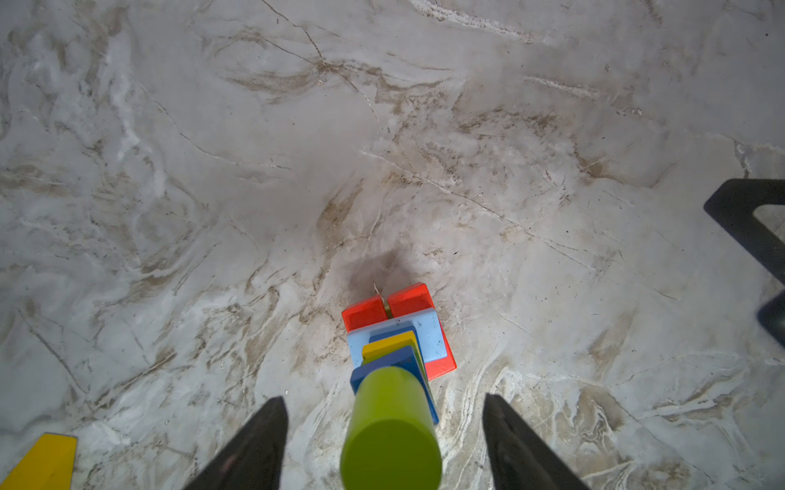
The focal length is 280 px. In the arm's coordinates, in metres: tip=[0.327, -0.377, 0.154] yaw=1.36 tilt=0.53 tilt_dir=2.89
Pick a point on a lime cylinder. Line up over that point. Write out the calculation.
Lime cylinder: at (391, 441)
Going straight down, the gripper lands at: (385, 418)
Gap right in the picture ≈ 0.002 m
Gap up in the picture ≈ 0.000 m
Picture right, in the arm's axes = (cos(yaw), sin(yaw)) = (cos(1.36), sin(1.36)) = (0.209, 0.978)
Picture up, in the arm's axes = (-sin(yaw), cos(yaw)) = (-0.978, 0.209)
Move = gap right · picture right + gap up · picture up = 0.002 · (0.209, 0.978) + 0.000 · (-0.978, 0.209) = (0.000, 0.002) m
New position = tip + move = (0.327, -0.377) + (0.000, 0.002) = (0.327, -0.375) m
Distance to move = √(0.000² + 0.002²) = 0.002 m
Lined up before the move (within 0.02 m)? 0.002 < 0.02, so yes
